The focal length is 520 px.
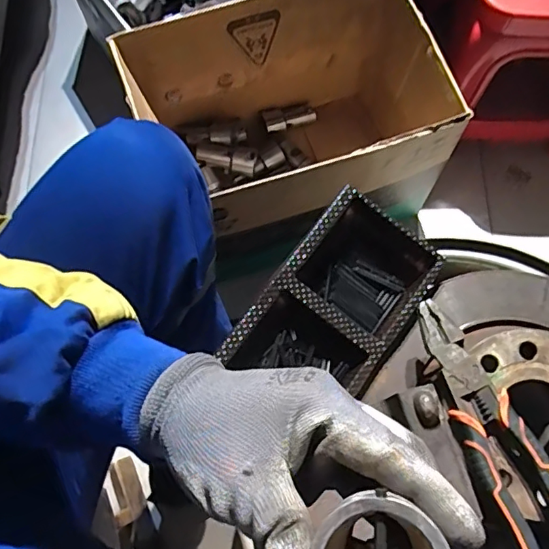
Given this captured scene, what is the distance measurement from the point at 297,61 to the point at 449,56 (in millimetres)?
208

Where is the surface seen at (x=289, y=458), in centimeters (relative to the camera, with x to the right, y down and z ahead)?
(0.6, 7.9, 22.1)

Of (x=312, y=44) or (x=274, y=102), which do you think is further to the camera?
(x=274, y=102)

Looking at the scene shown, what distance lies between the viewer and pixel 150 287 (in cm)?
41.4

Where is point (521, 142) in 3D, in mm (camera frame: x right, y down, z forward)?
(409, -218, 864)

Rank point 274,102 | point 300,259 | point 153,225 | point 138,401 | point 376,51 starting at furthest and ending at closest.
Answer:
point 274,102 → point 376,51 → point 300,259 → point 153,225 → point 138,401

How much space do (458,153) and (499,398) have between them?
1.798 ft

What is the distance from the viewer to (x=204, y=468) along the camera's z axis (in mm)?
218

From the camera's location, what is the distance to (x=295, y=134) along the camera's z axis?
2.861 ft

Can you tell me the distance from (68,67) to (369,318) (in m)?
0.791

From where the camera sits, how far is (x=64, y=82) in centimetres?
96.3

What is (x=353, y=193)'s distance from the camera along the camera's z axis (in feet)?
1.521

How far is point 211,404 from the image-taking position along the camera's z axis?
23.2 cm

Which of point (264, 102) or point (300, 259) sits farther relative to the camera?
point (264, 102)

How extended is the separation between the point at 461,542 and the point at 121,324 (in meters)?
0.190

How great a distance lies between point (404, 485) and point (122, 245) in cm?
28.4

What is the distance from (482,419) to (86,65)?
88.2 cm

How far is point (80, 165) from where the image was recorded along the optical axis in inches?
16.30

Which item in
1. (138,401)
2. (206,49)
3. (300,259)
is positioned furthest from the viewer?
(206,49)

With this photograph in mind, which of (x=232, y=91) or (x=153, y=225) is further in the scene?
(x=232, y=91)

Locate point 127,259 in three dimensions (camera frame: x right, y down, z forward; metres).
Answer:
(-0.113, -0.011, 0.404)

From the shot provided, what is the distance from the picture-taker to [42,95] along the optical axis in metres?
0.949

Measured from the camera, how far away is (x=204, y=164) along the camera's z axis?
82.4cm
